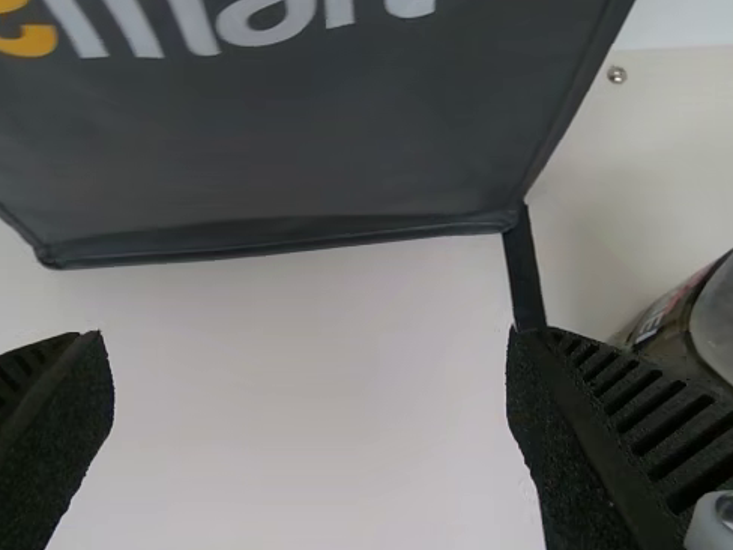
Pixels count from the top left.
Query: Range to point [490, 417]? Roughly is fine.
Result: ~13 in
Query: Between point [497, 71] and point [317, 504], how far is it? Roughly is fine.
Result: ~9 in
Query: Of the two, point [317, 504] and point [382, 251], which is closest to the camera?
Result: point [317, 504]
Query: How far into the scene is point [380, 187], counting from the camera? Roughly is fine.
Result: ~12 in
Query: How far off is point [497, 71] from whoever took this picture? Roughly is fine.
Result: ~9 in
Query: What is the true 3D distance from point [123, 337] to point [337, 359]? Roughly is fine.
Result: ~5 in
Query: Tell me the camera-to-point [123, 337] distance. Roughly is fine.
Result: ~14 in
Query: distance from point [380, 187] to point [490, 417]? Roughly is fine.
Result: ~6 in
